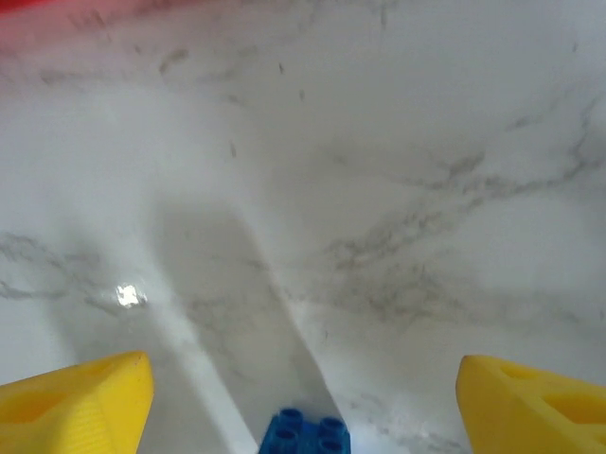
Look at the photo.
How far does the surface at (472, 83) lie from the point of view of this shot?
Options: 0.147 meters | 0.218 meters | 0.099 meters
0.147 meters

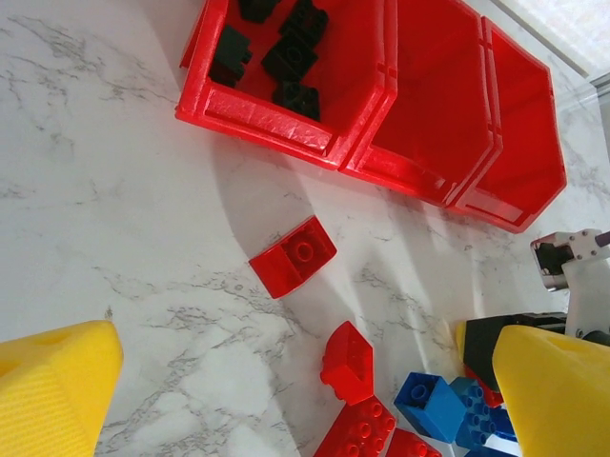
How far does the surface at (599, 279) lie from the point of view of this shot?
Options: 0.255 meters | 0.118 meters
0.255 meters

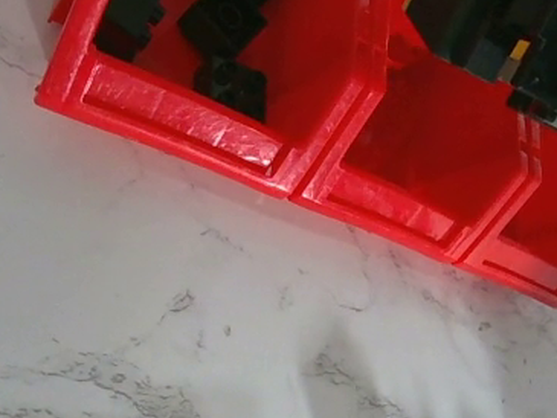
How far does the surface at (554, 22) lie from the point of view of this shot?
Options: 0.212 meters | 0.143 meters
0.212 meters

